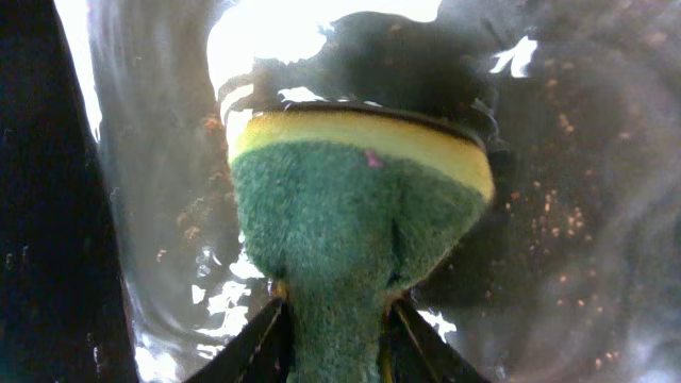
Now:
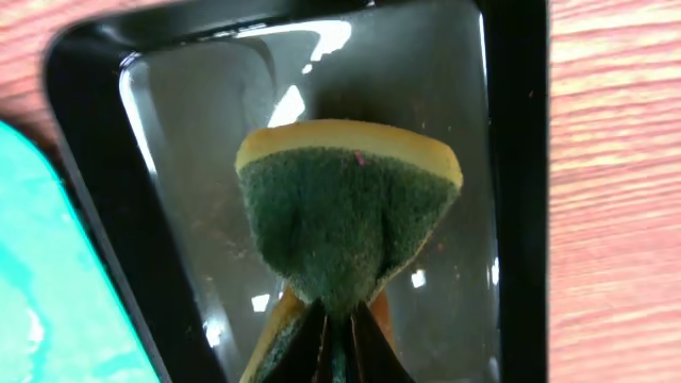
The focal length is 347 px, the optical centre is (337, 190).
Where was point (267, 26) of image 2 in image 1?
out of view
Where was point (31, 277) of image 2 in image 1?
out of view
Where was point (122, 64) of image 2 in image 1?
out of view
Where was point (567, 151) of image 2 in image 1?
out of view
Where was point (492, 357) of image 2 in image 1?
out of view
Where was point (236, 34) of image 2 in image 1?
out of view
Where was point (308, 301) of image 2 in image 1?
on the gripper
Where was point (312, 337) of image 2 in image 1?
on the gripper
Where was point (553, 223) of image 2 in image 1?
out of view
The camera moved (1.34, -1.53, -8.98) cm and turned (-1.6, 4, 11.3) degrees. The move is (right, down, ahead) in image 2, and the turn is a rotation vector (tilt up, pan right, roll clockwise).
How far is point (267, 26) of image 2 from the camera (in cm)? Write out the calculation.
Match in image 1: out of view, so can't triangulate
Depth by eye ≈ 15.8 cm
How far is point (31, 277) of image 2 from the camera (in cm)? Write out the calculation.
Match in image 1: out of view, so can't triangulate
Depth by eye ≈ 19.9 cm
